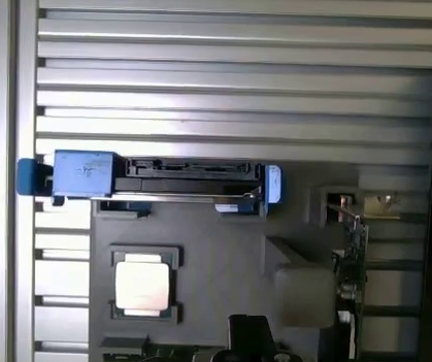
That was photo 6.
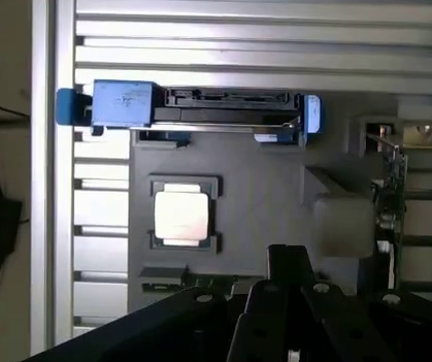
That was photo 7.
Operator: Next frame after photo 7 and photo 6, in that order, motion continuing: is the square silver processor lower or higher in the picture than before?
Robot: lower
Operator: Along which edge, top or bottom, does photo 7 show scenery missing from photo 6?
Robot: bottom
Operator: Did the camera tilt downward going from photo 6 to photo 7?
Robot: yes
